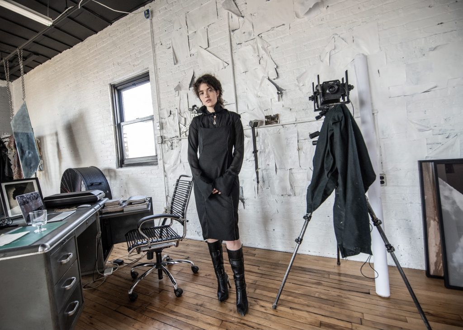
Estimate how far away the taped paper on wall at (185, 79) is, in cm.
308.4
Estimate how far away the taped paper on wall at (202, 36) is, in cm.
291.2
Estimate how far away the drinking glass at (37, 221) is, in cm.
137.9
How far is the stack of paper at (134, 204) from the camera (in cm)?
240.0
